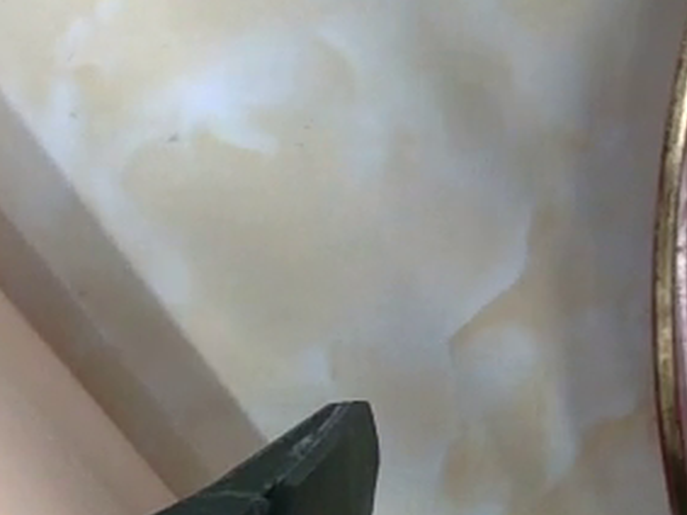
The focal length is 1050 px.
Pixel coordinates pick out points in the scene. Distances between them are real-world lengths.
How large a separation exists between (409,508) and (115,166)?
0.071 m

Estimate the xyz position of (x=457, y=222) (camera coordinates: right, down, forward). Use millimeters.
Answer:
(18, -6, 167)

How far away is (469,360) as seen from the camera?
0.168 m

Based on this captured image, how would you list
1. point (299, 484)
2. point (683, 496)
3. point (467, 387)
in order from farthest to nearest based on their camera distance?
point (467, 387) > point (683, 496) > point (299, 484)

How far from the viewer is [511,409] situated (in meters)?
0.167

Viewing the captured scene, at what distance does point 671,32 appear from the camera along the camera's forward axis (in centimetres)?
16.0

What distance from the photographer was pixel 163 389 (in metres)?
0.176

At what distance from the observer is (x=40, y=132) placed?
0.581 feet

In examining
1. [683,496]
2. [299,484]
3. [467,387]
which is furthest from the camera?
[467,387]

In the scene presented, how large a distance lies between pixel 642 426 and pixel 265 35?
0.086 metres

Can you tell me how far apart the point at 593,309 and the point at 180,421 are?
68 millimetres

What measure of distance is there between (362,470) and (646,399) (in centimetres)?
5.0

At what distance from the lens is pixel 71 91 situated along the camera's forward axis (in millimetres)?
176

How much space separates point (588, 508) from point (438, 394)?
1.22 inches

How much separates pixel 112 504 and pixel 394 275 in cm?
5.3

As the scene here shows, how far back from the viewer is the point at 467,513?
169mm

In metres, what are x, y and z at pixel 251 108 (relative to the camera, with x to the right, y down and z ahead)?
(-0.013, -0.023, 0.171)

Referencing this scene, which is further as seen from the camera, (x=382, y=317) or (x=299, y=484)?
(x=382, y=317)

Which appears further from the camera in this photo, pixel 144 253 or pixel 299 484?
pixel 144 253

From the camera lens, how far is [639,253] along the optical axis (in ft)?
0.533

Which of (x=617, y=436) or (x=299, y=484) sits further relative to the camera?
(x=617, y=436)

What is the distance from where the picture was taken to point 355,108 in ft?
0.554

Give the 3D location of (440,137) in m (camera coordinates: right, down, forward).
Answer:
(0.016, -0.019, 0.167)
